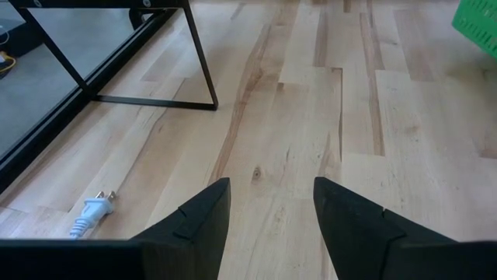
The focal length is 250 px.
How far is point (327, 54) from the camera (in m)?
0.390
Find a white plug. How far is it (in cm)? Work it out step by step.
Location: (99, 206)
Endpoints: (85, 205), (98, 221)
Span in pixels = √((98 - 85)² + (221 - 205)²) = 21 px
Physical span ≈ 2.0 cm
Distance = focal length × physical span / span in pixels = 250 × 2.0 / 21 = 23.8 cm
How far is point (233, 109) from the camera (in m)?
0.330
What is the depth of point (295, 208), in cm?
23.2
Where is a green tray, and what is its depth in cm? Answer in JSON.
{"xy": [475, 19], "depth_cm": 31.6}
